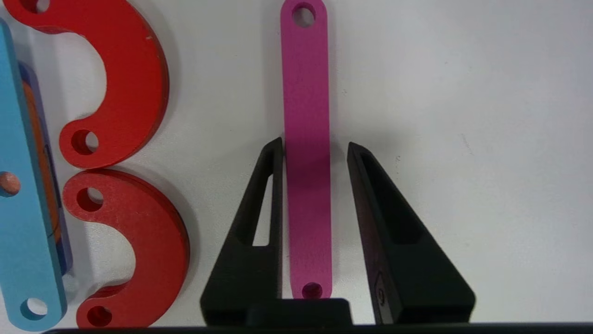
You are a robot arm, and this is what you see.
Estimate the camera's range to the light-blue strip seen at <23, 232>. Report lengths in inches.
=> Approximately 4.4 inches.
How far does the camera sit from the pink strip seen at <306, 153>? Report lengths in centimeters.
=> Approximately 12.0 centimeters.
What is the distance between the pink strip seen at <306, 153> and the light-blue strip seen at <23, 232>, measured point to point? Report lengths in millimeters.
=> Approximately 112 millimeters.
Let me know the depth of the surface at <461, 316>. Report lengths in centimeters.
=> Approximately 6.3 centimeters.
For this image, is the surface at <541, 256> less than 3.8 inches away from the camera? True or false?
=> False.
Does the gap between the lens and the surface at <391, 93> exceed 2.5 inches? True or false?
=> True.
